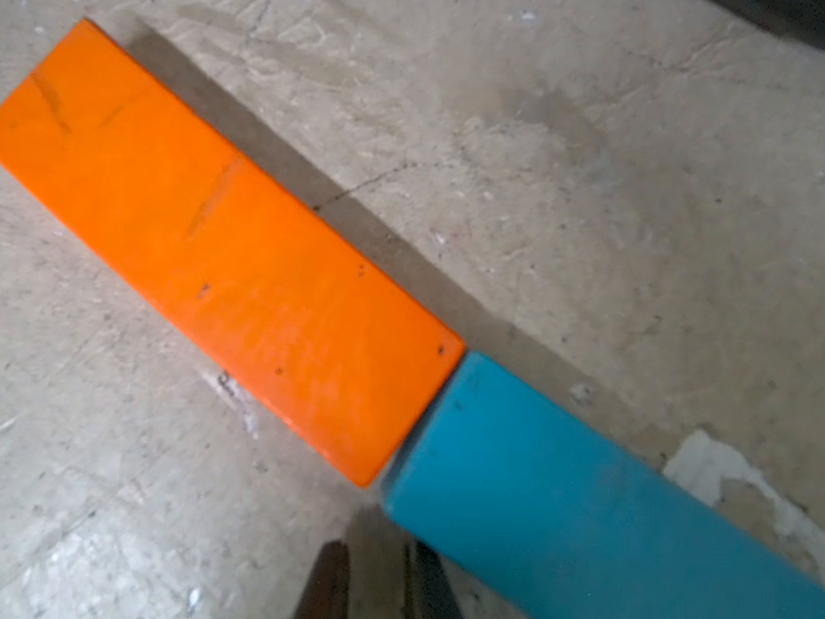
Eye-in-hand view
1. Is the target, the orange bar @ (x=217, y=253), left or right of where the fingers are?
The orange bar @ (x=217, y=253)? left.
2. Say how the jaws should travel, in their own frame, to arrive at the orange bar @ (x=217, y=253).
Move 2.7 cm left, 4.9 cm up and 2.0 cm forward.
